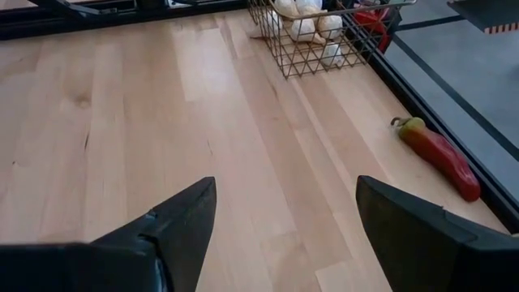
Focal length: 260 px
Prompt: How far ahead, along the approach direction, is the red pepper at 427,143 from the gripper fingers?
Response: 235 mm.

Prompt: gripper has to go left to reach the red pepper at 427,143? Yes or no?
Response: No.

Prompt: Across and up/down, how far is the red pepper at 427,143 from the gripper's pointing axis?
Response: 215 mm right and 64 mm down.

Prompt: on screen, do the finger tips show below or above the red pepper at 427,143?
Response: Below.

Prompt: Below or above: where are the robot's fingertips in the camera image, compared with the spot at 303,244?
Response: Above.

